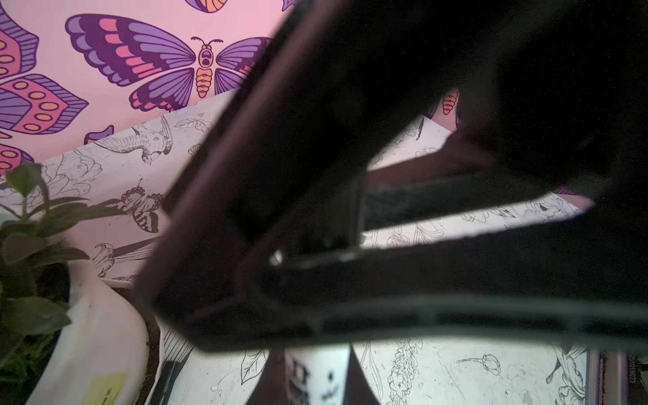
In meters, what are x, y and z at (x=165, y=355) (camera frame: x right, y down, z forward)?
(-0.146, 0.149, 0.229)

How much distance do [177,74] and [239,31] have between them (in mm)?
148

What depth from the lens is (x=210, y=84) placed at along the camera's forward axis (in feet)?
1.54

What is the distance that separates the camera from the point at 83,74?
325 mm

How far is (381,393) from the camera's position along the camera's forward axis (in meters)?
0.24

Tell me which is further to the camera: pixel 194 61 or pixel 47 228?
pixel 194 61

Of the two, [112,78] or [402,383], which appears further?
[112,78]

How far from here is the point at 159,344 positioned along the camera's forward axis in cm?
23.2

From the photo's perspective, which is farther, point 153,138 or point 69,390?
point 153,138

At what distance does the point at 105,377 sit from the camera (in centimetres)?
15.6

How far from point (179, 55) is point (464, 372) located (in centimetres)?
60.2

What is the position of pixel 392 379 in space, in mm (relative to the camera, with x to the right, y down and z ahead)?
(88, 184, 245)

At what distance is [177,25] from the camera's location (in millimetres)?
374

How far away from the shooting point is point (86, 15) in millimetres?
296

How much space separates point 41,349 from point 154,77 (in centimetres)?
40.8

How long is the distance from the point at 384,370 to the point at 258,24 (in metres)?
0.59

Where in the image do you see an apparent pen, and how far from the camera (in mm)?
(317, 376), 59 mm

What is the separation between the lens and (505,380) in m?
0.26
